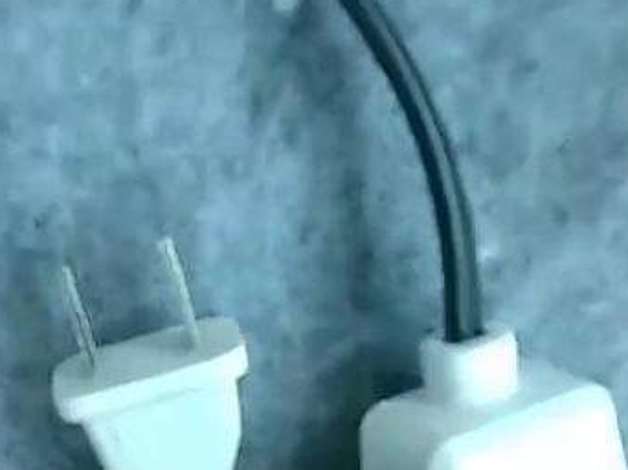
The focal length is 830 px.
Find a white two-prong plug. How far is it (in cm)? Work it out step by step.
Position in the image: (153, 401)
Opposite edges: (66, 421), (239, 422)
Size in pixels = √((239 - 66)² + (422 - 421)²) = 173 px
Real size ≈ 2.2 cm
Distance from the camera = focal length × real size / size in pixels = 830 × 2.2 / 173 = 10.6 cm
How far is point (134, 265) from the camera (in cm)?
10.5
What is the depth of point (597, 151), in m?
0.099
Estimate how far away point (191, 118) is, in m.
0.099
